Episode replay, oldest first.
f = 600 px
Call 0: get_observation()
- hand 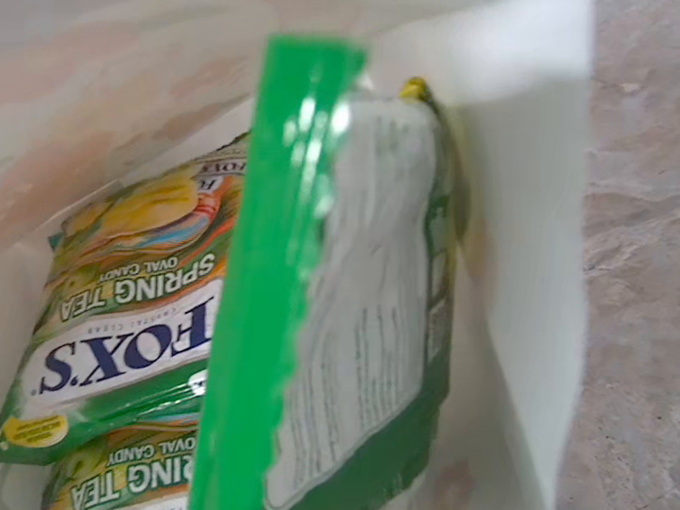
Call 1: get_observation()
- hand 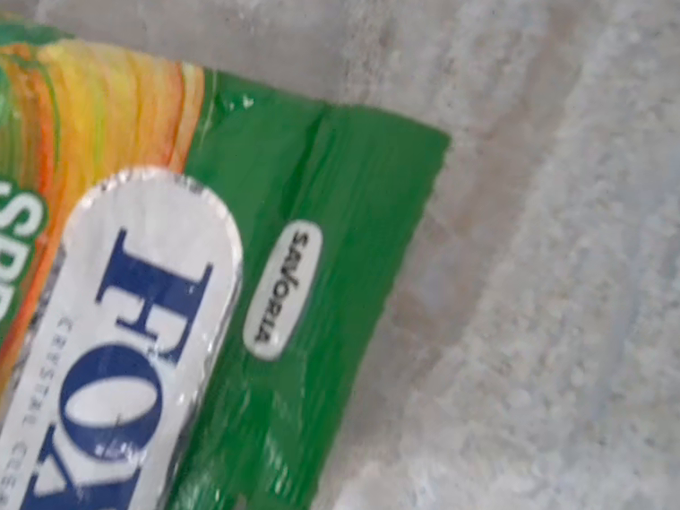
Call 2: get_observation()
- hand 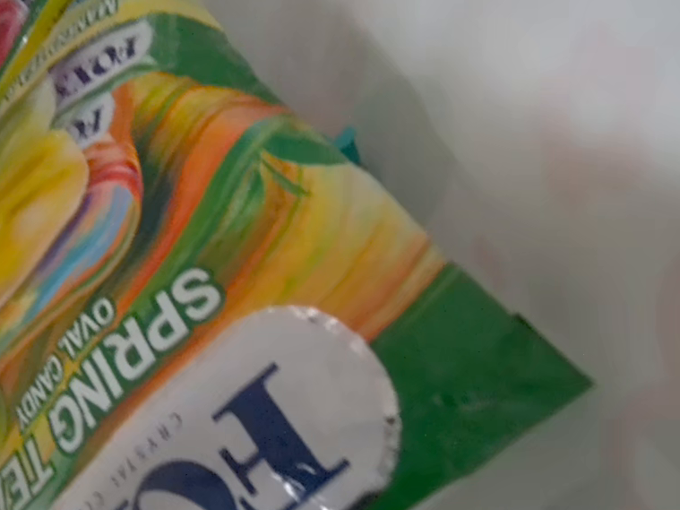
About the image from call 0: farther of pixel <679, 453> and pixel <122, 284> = pixel <679, 453>
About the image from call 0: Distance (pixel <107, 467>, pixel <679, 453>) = 22.7 cm
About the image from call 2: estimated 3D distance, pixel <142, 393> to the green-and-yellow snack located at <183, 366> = 1.0 cm
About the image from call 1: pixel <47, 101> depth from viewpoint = 10.1 cm
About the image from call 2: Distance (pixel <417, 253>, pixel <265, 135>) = 3.5 cm
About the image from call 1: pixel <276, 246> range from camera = 11.2 cm
